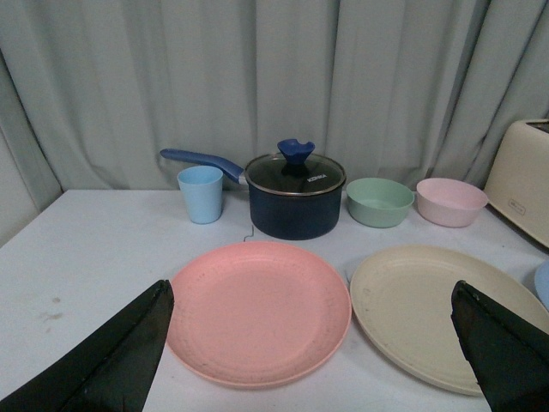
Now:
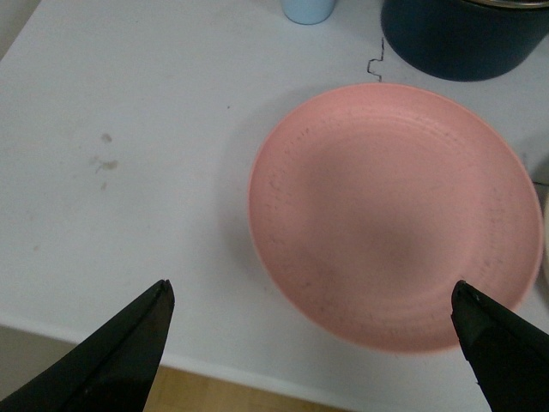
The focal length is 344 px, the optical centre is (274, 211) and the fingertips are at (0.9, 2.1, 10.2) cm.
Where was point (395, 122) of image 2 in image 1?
[260, 263]
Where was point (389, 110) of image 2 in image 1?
[255, 257]
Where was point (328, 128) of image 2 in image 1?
[218, 272]
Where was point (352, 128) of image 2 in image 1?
[233, 270]
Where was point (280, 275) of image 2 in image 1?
[185, 361]
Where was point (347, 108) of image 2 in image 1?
[229, 259]
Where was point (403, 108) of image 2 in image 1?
[264, 254]
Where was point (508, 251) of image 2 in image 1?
[338, 319]
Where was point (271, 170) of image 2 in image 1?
[178, 298]
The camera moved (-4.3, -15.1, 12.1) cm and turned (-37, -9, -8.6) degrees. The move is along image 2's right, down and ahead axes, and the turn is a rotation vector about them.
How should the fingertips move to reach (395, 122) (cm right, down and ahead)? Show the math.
In image 1: (260, 263)
Lens distortion: small
Corrected for the turn = (260, 263) rotated by (37, 9, 8.6) degrees = (328, 26)
Parallax in y = 26 - 122 = -96 px
Pixels from centre = 26 - 211 = -185 px
Depth = (focal length · move down - pixels from centre · move ahead) / parallax = (344 · (-15.1) - (-185) · 12.1) / (-96) = (-5194.4 - (-2238.5)) / (-96) = -2955.9 / (-96) = 30.8 cm
Right of the camera = (x - centre x) · depth / focal length = (395 - 274) · 30.8 / 344 = 10.8 cm
Down from the camera = (y - centre y) · depth / focal length = (122 - 211) · 30.8 / 344 = -8.0 cm
Offset = (right, down, depth) - fingertips = (10.8, -8.0, 30.8) - (0.9, 2.1, 10.2) = (9.9, -10.1, 20.6) cm
Between the fingers? no
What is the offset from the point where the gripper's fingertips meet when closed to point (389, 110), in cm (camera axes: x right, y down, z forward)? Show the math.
In image 1: (255, 257)
Lens distortion: small
Corrected for the turn = (255, 257) rotated by (37, 9, 8.6) degrees = (323, 18)
Parallax in y = 18 - 110 = -92 px
Pixels from centre = 18 - 211 = -193 px
Depth = (focal length · move down - pixels from centre · move ahead) / parallax = (344 · (-15.1) - (-193) · 12.1) / (-92) = (-5194.4 - (-2335.3)) / (-92) = -2859.1 / (-92) = 31.1 cm
Right of the camera = (x - centre x) · depth / focal length = (389 - 274) · 31.1 / 344 = 10.4 cm
Down from the camera = (y - centre y) · depth / focal length = (110 - 211) · 31.1 / 344 = -9.1 cm
Offset = (right, down, depth) - fingertips = (10.4, -9.1, 31.1) - (0.9, 2.1, 10.2) = (9.5, -11.2, 20.9) cm
Between the fingers? no
